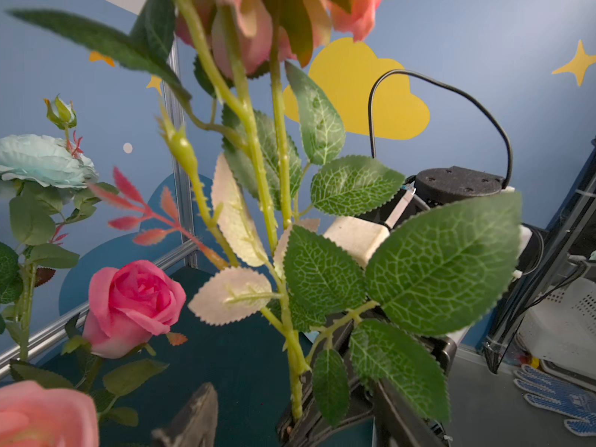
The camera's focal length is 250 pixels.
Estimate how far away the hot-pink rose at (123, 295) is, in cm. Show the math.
Physical span ≈ 4.8 cm
Opposite edges: (109, 267), (147, 340)
Span in the image = √((147 - 109)² + (340 - 267)²) = 82 px
Depth = focal length × physical span / span in the image = 250 × 4.8 / 82 = 14.6 cm
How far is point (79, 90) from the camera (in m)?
0.501
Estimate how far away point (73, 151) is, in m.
0.269
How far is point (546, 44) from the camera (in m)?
0.459
